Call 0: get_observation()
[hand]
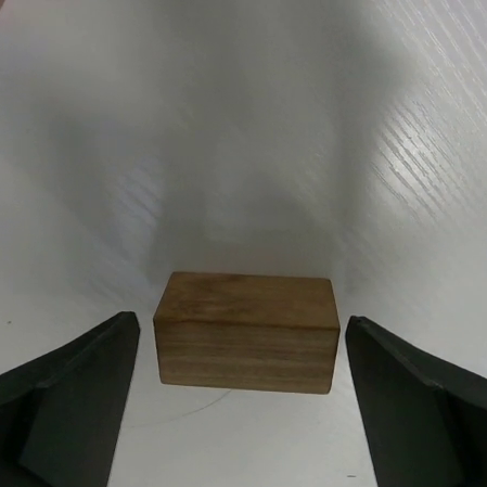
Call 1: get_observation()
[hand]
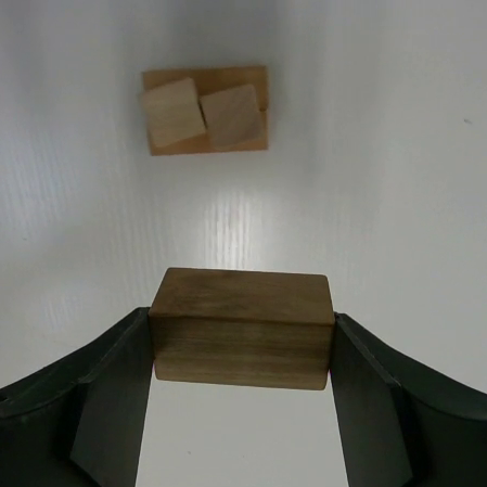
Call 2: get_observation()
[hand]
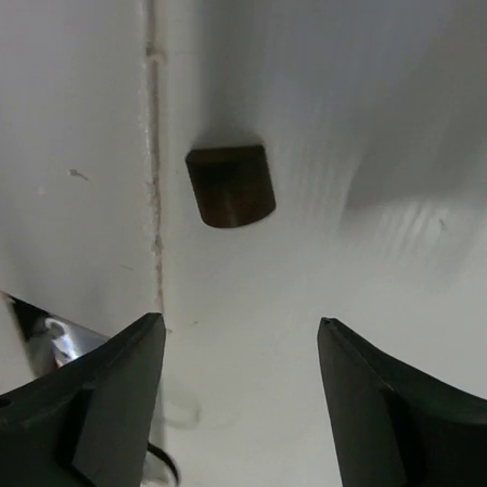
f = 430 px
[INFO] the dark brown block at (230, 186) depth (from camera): 168 mm
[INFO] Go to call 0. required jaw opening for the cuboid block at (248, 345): 39 mm
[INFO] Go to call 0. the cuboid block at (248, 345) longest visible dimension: 58 mm
